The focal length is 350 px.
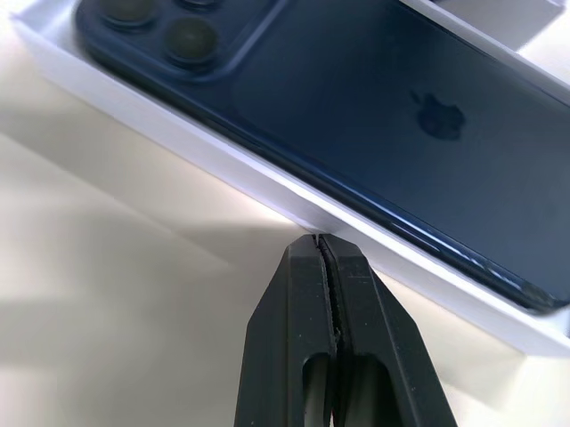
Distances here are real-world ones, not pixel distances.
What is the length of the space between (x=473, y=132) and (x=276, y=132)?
0.058 metres

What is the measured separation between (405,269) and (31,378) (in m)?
0.098

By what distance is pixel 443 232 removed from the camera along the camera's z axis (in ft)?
0.285

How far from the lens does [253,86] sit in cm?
8.8

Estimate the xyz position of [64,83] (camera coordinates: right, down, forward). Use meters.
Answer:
(-0.064, -0.038, 0.100)

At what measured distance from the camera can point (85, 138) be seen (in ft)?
0.333

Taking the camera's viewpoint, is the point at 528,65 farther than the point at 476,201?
Yes

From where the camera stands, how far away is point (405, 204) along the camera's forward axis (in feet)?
0.286

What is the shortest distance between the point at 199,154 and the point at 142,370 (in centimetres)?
5.8

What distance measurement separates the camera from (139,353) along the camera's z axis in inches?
3.50

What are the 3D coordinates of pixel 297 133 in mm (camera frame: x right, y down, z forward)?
(3, -20, 87)

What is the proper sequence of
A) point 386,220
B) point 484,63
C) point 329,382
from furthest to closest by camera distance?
point 484,63 > point 386,220 > point 329,382

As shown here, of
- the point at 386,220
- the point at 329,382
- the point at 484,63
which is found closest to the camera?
the point at 329,382

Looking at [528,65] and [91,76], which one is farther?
[528,65]

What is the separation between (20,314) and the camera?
8.8 cm

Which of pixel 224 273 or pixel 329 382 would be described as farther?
pixel 224 273

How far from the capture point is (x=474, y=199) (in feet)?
0.302

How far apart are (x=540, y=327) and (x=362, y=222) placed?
2.18 inches

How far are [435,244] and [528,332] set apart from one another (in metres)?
0.040

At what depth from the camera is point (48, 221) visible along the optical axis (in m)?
0.094

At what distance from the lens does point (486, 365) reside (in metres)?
0.106

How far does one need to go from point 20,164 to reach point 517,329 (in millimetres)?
146

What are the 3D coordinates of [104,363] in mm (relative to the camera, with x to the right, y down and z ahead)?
(-46, 38, 88)
